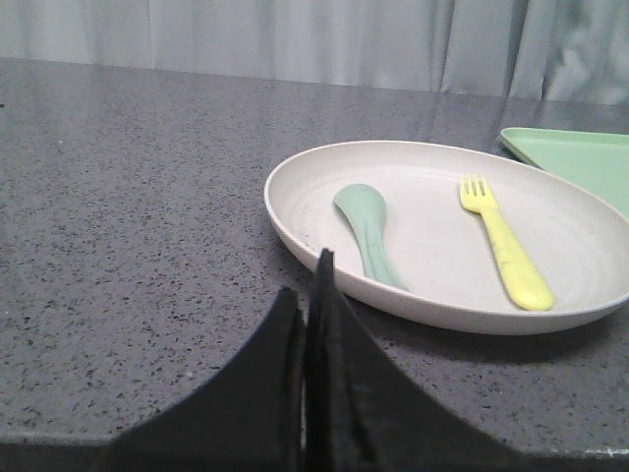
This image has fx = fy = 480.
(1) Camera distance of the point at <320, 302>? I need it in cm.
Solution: 11.1cm
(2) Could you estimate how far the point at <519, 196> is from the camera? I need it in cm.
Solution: 37.0cm
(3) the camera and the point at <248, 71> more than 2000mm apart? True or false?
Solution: false
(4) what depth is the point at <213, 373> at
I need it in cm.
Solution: 20.0cm
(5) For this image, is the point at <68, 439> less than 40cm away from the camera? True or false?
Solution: true
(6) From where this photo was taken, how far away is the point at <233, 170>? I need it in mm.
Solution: 402mm
